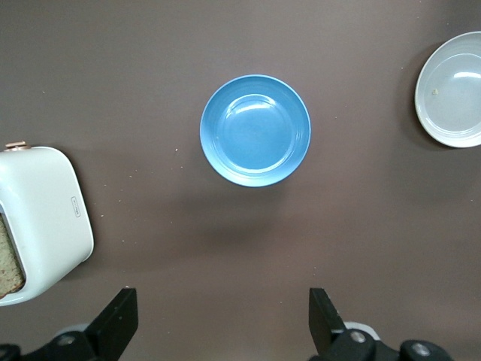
**Is the white toaster farther from the left or right edge of the photo?**
right

**Would a gripper entering from the left border of the photo reach the white toaster sooner than one entering from the right border?**
yes

